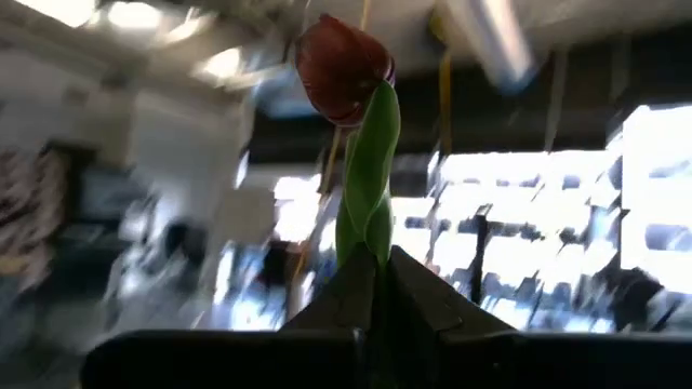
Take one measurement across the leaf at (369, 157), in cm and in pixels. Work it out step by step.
True size: about 1.1 cm
Opposite edges: (352, 153), (390, 162)
Size in the image = sqrt((390 - 352)^2 + (162 - 153)^2) = 39 px
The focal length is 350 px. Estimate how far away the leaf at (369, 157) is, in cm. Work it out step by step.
Depth = focal length * true size / size in the image = 350 * 1.1 / 39 = 9.9 cm
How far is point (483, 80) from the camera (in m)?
2.971
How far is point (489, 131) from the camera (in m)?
2.932
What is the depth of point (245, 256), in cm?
385.3
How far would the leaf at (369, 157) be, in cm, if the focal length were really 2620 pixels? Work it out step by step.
Depth = focal length * true size / size in the image = 2620 * 1.1 / 39 = 73.9 cm
